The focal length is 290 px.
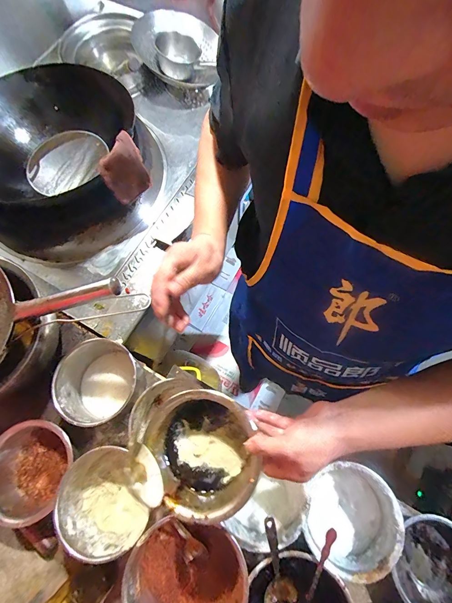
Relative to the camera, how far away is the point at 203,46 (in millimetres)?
963

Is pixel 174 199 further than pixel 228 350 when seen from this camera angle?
No

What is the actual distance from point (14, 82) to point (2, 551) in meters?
1.052

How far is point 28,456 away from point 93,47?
1307mm

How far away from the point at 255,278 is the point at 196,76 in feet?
3.053

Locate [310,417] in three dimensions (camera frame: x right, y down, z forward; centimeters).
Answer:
(10.3, 14.2, 35.4)

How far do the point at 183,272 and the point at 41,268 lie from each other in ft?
1.952

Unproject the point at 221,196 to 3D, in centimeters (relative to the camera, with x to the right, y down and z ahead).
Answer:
(-0.7, -16.0, 44.1)

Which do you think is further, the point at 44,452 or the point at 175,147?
the point at 175,147

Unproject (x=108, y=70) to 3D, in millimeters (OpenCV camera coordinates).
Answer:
(-443, -874, 1099)

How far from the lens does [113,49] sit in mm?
1027

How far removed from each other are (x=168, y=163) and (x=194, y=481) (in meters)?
0.830

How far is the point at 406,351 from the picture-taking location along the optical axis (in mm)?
320

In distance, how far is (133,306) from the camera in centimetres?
67.7

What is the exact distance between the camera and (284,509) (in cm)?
50.0

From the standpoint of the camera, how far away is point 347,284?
284 millimetres

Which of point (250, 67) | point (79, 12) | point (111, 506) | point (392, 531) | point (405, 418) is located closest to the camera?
point (250, 67)

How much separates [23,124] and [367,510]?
1.214 metres

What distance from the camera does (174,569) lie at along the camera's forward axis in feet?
1.643

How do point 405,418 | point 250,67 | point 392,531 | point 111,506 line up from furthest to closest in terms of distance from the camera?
point 111,506
point 392,531
point 405,418
point 250,67

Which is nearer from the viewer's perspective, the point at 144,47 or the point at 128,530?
the point at 128,530

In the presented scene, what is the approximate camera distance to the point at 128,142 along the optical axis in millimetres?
617

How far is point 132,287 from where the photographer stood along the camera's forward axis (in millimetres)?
704
